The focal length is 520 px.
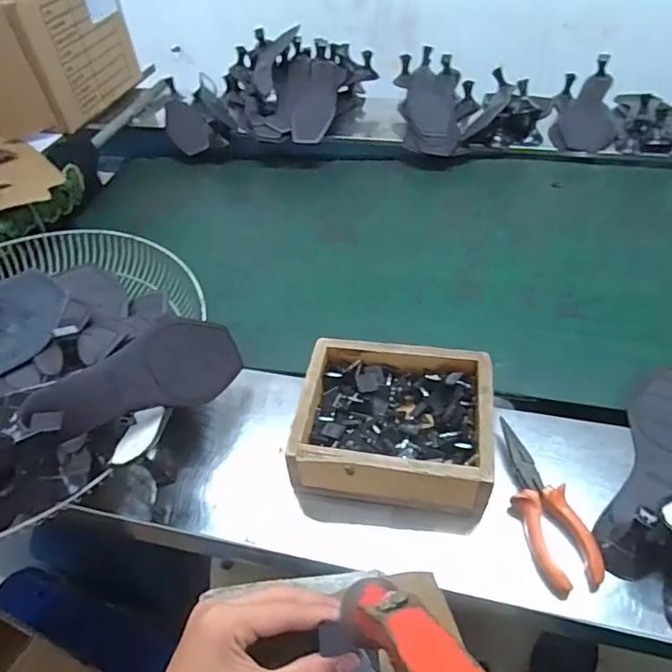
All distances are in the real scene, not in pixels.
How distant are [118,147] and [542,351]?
0.99m

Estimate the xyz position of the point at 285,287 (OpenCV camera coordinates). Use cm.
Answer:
(-7.4, -7.2, 76.6)

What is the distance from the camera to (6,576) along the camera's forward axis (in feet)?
3.22

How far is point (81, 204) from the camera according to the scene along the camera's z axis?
3.316 ft

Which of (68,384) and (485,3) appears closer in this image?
(68,384)

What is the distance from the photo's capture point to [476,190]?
36.41 inches

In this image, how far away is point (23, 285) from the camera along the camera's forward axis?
0.55 meters

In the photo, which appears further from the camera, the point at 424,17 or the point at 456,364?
the point at 424,17

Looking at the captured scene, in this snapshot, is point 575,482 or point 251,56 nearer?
point 575,482

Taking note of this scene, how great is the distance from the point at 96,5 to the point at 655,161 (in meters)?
1.10

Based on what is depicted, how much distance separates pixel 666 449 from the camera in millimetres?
506

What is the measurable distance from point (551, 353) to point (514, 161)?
459mm

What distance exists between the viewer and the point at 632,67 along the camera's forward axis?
1653 millimetres

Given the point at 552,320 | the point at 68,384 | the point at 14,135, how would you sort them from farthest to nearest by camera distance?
the point at 14,135 → the point at 552,320 → the point at 68,384

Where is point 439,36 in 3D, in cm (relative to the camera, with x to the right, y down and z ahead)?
(33.9, -98.1, 170.9)

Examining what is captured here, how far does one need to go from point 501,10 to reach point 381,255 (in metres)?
1.30

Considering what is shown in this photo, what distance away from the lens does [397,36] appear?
172.2 centimetres

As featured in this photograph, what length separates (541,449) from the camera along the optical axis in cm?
51.7

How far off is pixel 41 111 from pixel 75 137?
84mm

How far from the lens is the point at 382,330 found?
71.3cm

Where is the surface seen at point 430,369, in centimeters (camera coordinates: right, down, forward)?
(9.8, 3.4, 54.1)

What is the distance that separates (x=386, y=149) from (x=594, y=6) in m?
1.09

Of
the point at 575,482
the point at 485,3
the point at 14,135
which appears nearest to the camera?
the point at 575,482
